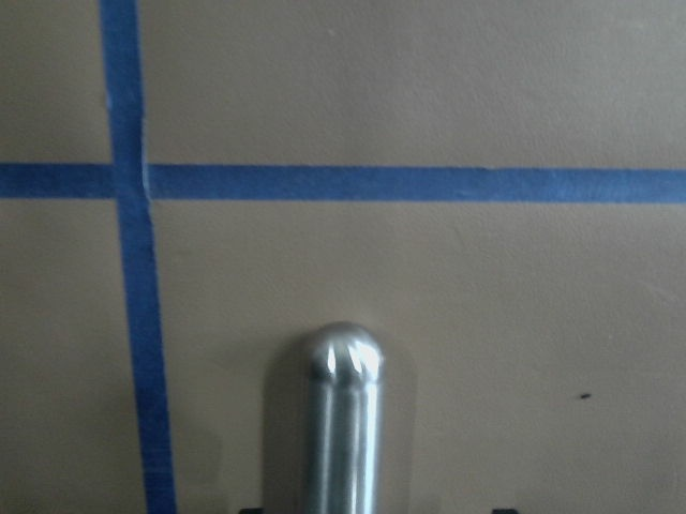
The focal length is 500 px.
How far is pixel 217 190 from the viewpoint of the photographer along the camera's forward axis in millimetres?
139

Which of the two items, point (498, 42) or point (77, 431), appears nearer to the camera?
point (498, 42)

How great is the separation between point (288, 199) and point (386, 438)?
0.271ft

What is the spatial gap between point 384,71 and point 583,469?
143mm

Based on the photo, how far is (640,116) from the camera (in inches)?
5.44

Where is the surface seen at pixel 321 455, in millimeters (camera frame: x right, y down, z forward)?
(-7, 58, 148)

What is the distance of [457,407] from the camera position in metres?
0.159

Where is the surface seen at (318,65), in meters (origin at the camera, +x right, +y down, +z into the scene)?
(-0.007, -0.051, 0.132)

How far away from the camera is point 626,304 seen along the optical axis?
0.152 metres

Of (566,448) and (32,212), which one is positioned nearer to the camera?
(32,212)

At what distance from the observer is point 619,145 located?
0.460ft

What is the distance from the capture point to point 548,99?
0.136 metres

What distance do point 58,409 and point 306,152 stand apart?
0.110 m

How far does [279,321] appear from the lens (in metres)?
0.149

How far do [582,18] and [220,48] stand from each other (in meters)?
0.096

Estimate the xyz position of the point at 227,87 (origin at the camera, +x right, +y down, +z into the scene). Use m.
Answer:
(-0.031, -0.046, 0.133)

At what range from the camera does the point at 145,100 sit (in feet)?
0.435

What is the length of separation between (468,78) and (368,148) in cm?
3.3

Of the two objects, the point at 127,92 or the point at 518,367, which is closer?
the point at 127,92

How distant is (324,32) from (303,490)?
136mm

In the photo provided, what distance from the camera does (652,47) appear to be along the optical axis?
5.28 inches
